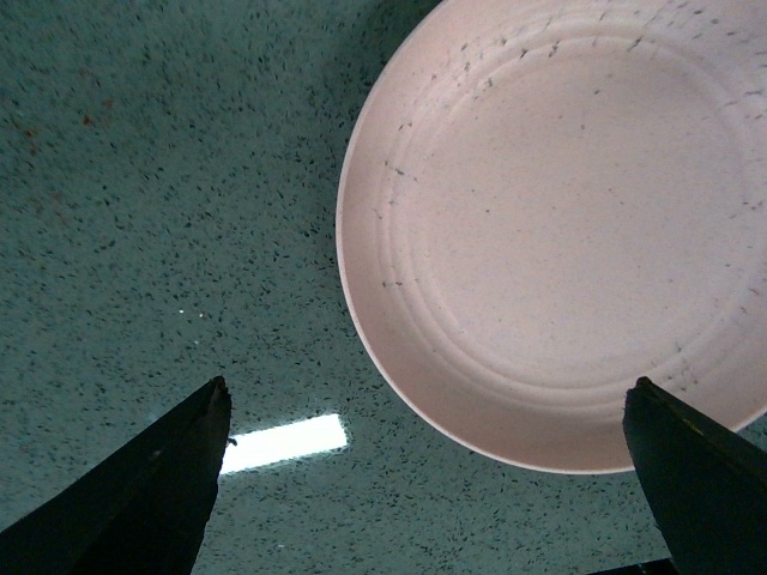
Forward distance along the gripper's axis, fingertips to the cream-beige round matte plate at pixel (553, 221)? 13.2 centimetres
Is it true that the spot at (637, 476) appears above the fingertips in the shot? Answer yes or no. no
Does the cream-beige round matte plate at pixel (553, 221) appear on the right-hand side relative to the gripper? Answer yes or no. yes
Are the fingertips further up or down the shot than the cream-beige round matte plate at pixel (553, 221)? down
